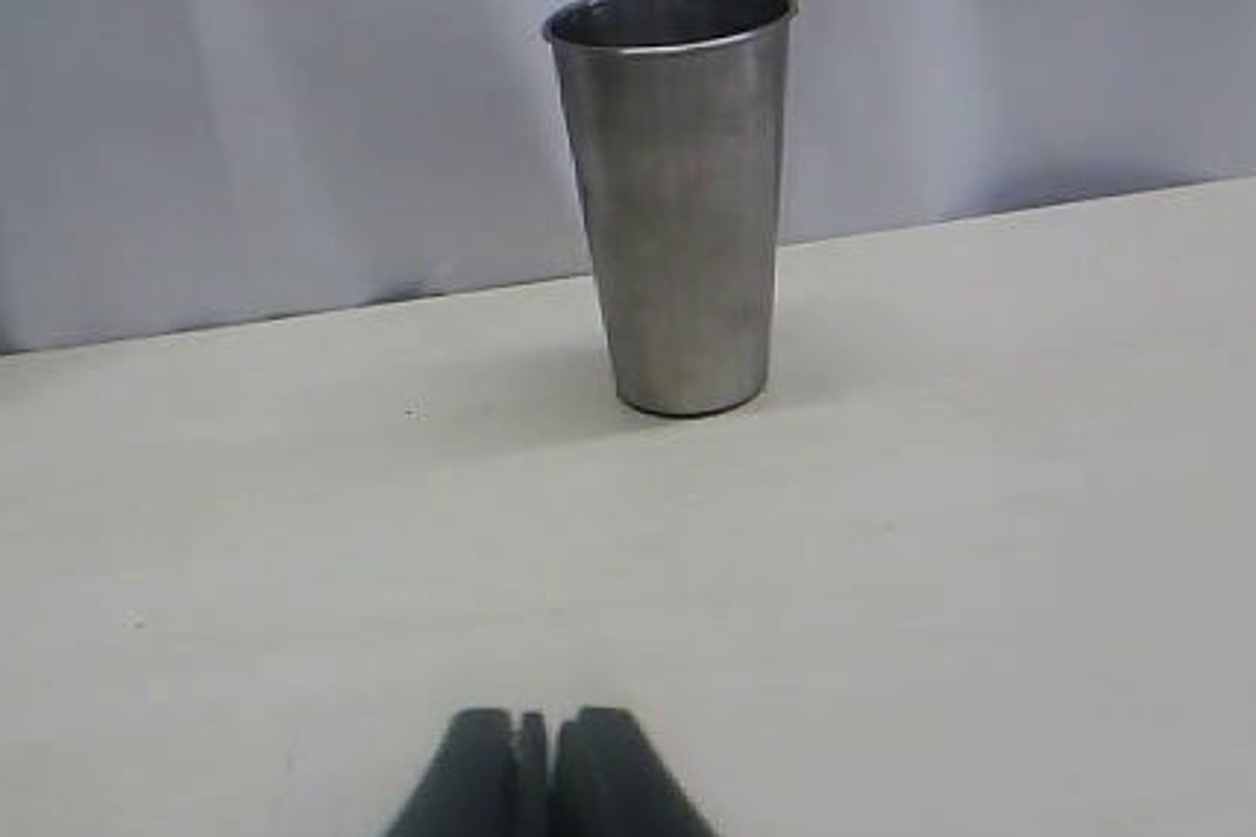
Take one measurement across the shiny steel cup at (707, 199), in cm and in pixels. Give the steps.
Real span ≈ 7.2 cm
Endpoints: (579, 199), (779, 199)
Apparent span = 779 − 579 = 200 px
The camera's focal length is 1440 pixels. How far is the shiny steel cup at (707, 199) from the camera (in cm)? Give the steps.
Depth = focal length × real span ÷ apparent span = 1440 × 7.2 ÷ 200 = 51.8 cm
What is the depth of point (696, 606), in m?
0.449
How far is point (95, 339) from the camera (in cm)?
68.8
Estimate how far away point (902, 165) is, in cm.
67.6
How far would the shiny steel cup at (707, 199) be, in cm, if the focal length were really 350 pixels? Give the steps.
Depth = focal length × real span ÷ apparent span = 350 × 7.2 ÷ 200 = 12.6 cm
